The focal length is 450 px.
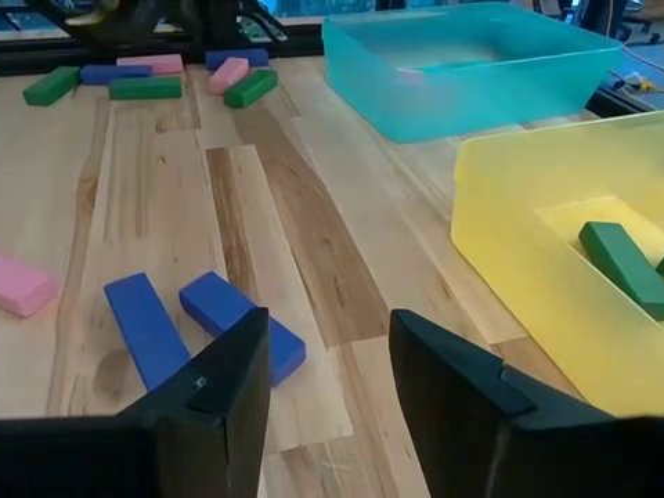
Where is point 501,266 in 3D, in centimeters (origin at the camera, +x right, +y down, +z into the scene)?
(9.6, 1.0, 26.5)

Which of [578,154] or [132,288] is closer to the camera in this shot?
[132,288]

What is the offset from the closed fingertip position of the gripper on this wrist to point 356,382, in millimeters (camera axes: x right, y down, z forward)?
(9, 48, 119)

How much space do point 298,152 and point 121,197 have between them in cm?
15.3

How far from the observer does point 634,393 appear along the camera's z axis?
195 mm

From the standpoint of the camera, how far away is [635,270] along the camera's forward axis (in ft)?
0.923

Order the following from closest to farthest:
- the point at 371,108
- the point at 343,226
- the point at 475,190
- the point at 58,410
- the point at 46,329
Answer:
the point at 58,410
the point at 46,329
the point at 475,190
the point at 343,226
the point at 371,108

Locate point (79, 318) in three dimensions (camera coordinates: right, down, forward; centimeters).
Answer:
(-14.2, 3.9, 24.4)

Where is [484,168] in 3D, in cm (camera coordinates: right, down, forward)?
(9.7, -5.2, 29.7)

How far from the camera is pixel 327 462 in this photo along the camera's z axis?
19.7cm

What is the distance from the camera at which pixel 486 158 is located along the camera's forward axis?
293 millimetres

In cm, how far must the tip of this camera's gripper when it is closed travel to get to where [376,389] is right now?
12.8

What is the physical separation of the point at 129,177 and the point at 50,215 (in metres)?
0.067

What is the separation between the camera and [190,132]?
1.368 ft

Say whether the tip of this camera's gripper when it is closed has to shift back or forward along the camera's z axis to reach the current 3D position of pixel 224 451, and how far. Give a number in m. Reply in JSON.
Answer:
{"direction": "back", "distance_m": 0.051}

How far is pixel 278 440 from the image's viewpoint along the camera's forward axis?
20.2cm

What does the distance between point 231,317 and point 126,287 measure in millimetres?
66

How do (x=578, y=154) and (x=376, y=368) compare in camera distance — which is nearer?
(x=376, y=368)

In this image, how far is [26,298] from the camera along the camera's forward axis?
0.237 meters

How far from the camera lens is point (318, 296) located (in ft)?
0.887

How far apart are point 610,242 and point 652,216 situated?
81 mm

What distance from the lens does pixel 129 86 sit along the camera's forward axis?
46.1cm

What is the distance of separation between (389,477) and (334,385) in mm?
50

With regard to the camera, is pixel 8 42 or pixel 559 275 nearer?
pixel 559 275

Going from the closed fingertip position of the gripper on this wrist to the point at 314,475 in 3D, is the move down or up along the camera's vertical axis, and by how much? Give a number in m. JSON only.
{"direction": "down", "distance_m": 0.078}

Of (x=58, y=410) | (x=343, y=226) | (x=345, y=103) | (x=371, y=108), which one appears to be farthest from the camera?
(x=345, y=103)

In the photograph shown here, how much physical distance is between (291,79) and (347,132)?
14.1cm
